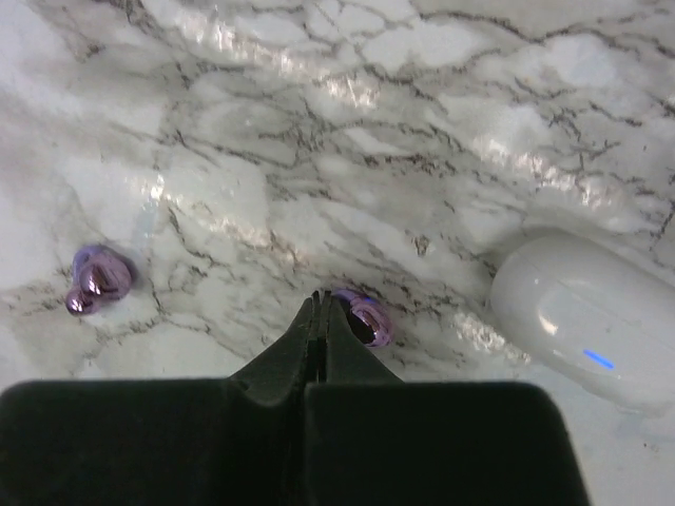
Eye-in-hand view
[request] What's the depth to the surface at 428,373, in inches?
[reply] 6.1 inches
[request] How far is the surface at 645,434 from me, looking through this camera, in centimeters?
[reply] 14.7 centimeters
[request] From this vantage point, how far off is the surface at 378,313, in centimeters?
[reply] 14.4 centimeters
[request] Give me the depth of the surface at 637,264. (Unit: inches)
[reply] 5.2 inches
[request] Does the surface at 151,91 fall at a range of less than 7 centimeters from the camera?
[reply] no
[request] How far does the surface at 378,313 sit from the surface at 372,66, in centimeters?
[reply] 8.1 centimeters
